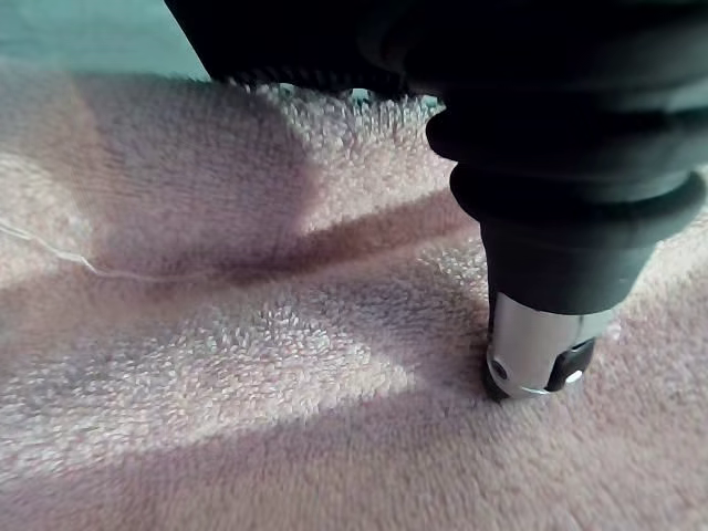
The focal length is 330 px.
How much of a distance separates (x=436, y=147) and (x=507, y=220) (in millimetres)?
22

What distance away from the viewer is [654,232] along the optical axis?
2.52 inches

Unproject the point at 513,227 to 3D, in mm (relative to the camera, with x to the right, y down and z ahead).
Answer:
(32, -10, 71)

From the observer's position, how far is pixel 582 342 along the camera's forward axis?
79mm

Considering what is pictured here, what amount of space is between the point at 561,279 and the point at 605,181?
2.2cm

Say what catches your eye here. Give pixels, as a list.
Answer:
- cloth [277, 364]

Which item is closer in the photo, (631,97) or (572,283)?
(631,97)

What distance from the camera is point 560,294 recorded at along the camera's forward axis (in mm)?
73

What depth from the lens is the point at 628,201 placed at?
0.062 metres

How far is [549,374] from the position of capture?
0.087 m

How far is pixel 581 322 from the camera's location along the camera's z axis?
0.244 feet

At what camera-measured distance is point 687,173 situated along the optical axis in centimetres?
5.9

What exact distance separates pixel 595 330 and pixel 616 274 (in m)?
0.013

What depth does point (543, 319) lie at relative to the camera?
75mm

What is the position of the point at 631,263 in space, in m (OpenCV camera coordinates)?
(0.056, -0.003, 0.071)
